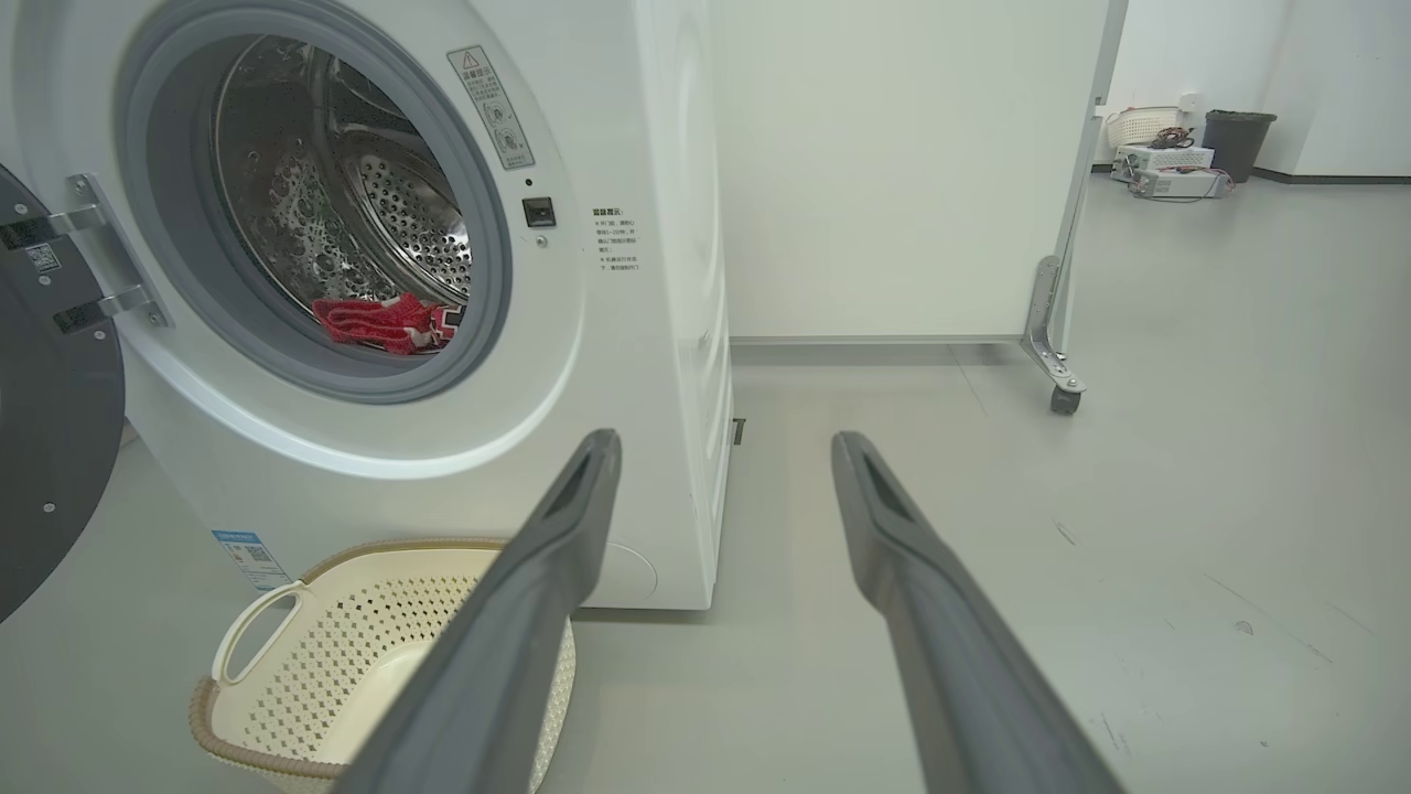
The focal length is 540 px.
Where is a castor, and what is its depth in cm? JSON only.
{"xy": [1062, 400], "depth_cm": 88.5}
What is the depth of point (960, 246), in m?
0.914
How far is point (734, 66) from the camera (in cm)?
80.4
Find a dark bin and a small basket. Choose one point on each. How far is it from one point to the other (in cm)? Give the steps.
Dark bin: at (1237, 145), depth ≈ 200.8 cm
Small basket: at (1142, 128), depth ≈ 225.2 cm
Gap across the image ≈ 27.3 cm
Depth gap = 225.2 - 200.8 = 24.4 cm
Total distance = sqrt(gap across the image^2 + depth gap^2) = sqrt(27.3^2 + 24.4^2) = 36.6 cm
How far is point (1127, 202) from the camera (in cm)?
205.4
